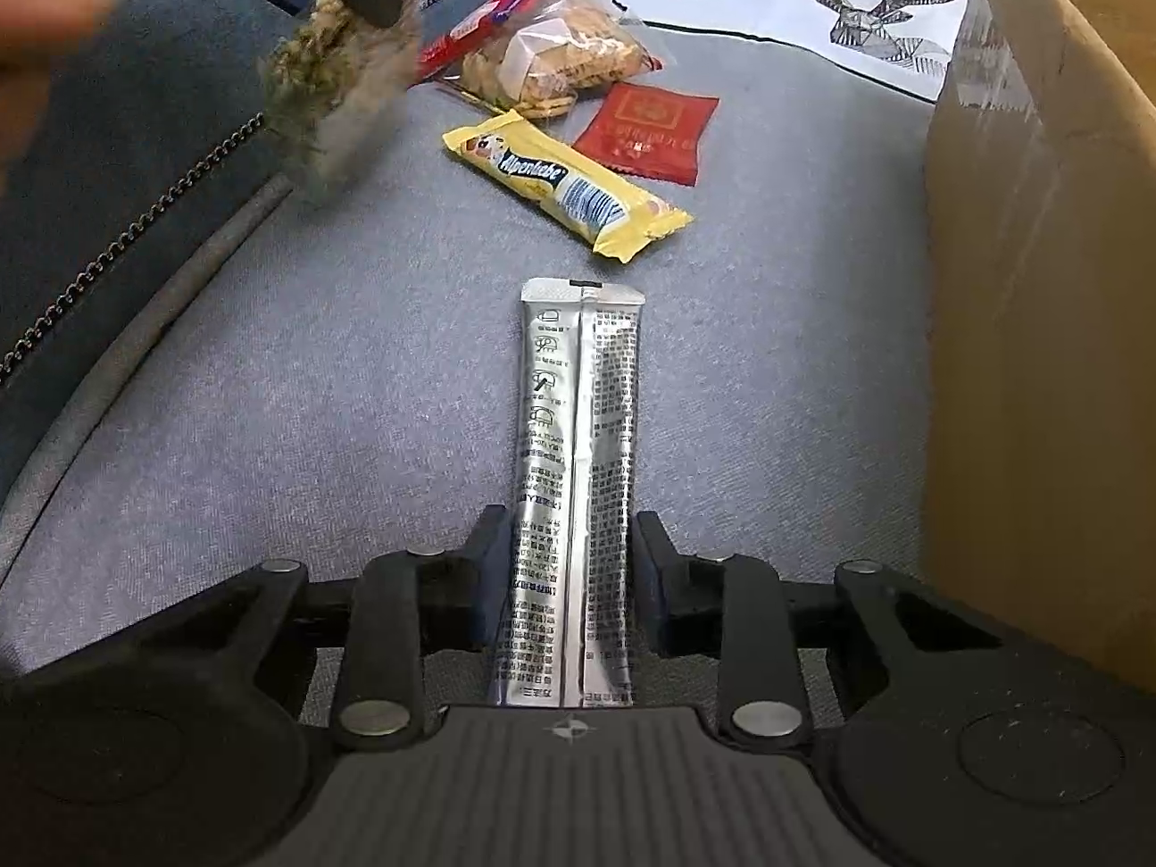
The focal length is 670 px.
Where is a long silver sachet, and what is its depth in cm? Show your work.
Location: (578, 413)
Opposite edges: (517, 492), (633, 495)
Size in the image = sqrt((633 - 517)**2 + (495 - 492)**2) = 116 px
Physical size ~ 2.6 cm
Distance = focal length * physical size / size in the image = 670 * 2.6 / 116 = 15.0 cm
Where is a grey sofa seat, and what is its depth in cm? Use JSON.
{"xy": [310, 395], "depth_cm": 20.8}
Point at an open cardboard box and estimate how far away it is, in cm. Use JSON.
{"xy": [1068, 262], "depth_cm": 10.8}
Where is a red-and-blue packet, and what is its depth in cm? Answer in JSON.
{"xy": [488, 20], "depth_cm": 29.2}
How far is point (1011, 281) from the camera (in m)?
0.142
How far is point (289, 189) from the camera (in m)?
0.293
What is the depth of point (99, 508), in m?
0.180
